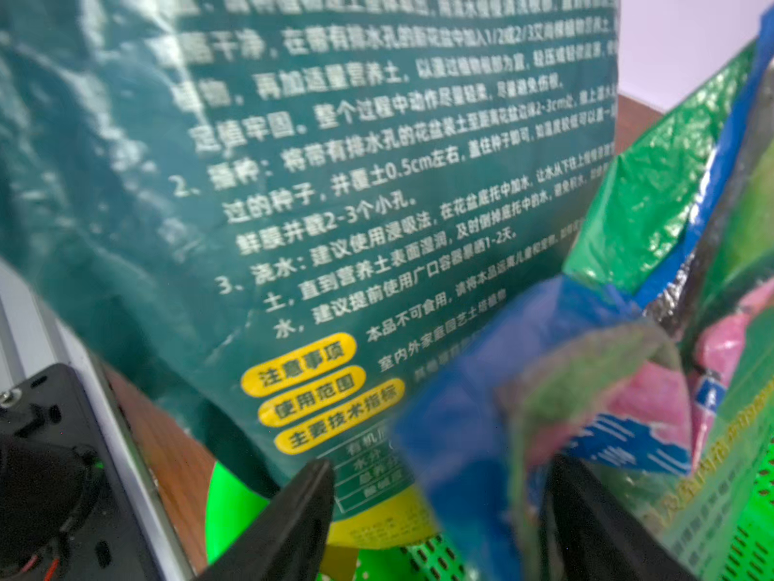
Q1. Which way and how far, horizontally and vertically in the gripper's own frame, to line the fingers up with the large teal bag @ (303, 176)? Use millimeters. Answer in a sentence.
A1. The alignment correction needed for the large teal bag @ (303, 176) in the gripper's frame is 32 mm left and 75 mm up.

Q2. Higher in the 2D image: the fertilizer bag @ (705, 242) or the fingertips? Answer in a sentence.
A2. The fertilizer bag @ (705, 242) is higher in the 2D image.

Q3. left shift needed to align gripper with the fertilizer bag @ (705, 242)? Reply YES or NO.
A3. NO

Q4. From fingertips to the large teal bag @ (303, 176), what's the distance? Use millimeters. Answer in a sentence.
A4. From the fingertips, the distance to the large teal bag @ (303, 176) comes to 86 mm.

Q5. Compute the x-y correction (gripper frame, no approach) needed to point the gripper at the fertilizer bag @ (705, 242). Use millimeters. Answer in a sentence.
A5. To center the fertilizer bag @ (705, 242) on the tool axis, the gripper moves 78 mm right and 59 mm up.

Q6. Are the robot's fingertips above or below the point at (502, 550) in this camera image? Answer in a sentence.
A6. In the camera image, the robot's fingertips are above the point at (502, 550).

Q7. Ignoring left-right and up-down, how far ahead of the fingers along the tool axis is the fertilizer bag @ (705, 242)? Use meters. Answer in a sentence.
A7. To be level with the fertilizer bag @ (705, 242), the gripper must still advance 0.026 m.

